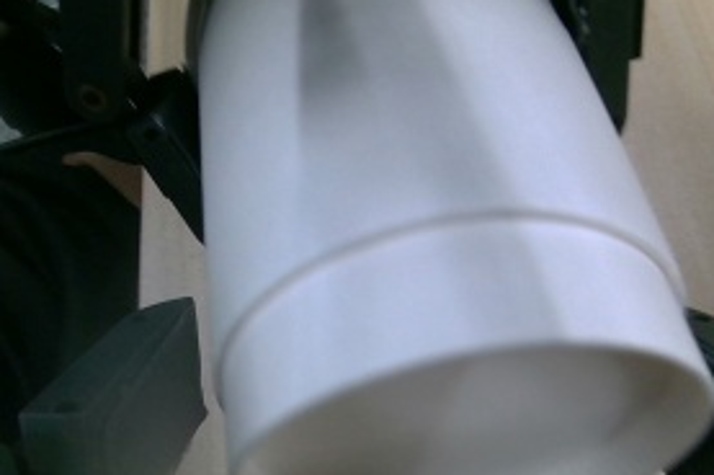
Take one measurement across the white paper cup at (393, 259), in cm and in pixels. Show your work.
Physical size ~ 6.0 cm
Edge pixels: (209, 272), (664, 242)
Size in pixels = sqrt((664 - 209)**2 + (272 - 242)**2) = 456 px
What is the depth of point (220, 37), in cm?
10.0
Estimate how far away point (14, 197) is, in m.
0.243
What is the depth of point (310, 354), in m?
0.065
